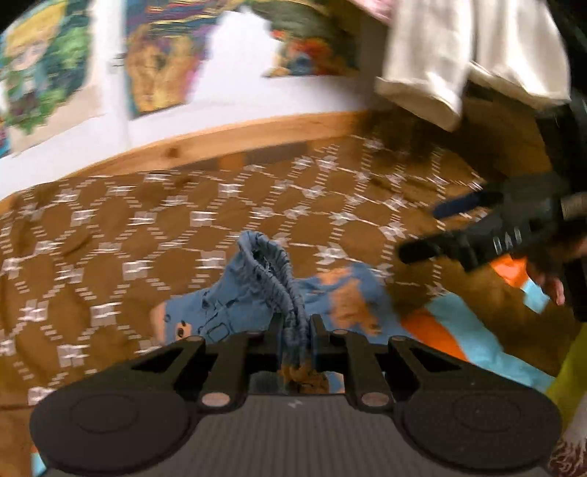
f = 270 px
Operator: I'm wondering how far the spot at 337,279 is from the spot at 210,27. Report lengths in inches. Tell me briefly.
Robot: The estimated distance from the spot at 337,279 to the spot at 210,27 is 21.1 inches.
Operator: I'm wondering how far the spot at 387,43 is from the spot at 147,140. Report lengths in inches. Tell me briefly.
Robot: The estimated distance from the spot at 387,43 to the spot at 147,140 is 24.6 inches.
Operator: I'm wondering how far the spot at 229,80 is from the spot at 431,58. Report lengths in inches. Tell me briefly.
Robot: The estimated distance from the spot at 229,80 to the spot at 431,58 is 15.2 inches.
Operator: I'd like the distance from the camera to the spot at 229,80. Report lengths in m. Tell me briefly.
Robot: The distance between the lens and the spot at 229,80 is 0.465 meters.
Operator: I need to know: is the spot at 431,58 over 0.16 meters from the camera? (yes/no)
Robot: Yes
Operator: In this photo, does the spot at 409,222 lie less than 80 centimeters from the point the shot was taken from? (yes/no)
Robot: Yes
